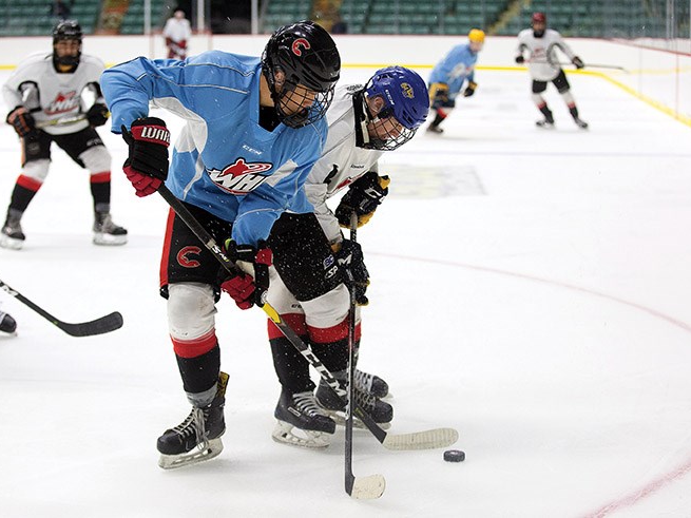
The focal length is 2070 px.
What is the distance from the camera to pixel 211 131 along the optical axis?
14.1 ft

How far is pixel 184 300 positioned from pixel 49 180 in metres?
8.19

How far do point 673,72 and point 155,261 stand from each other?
394 inches

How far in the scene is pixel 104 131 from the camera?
1697 centimetres

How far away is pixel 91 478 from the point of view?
441cm

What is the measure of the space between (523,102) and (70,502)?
58.2ft

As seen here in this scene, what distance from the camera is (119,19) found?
30.1m

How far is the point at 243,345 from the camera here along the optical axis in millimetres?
6321

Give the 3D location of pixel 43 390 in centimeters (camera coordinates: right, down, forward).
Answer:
(-81, 35, 555)

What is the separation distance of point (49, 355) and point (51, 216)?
433 cm

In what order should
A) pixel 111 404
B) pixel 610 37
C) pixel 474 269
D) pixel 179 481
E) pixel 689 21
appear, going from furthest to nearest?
pixel 610 37, pixel 689 21, pixel 474 269, pixel 111 404, pixel 179 481

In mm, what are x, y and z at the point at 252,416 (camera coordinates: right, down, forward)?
(-233, 394, 5178)

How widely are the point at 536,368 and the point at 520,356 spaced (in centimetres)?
22

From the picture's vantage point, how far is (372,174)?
16.9 ft

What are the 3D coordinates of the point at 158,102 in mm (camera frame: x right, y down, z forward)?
(-392, -328, 4332)

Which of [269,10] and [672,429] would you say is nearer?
[672,429]

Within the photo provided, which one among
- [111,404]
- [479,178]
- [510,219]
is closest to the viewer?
[111,404]

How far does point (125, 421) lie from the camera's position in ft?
16.7

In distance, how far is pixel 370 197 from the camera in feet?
16.9

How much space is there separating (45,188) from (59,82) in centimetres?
301

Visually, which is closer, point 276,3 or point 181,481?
point 181,481

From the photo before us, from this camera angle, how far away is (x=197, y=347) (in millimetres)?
4493

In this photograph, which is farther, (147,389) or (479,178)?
(479,178)
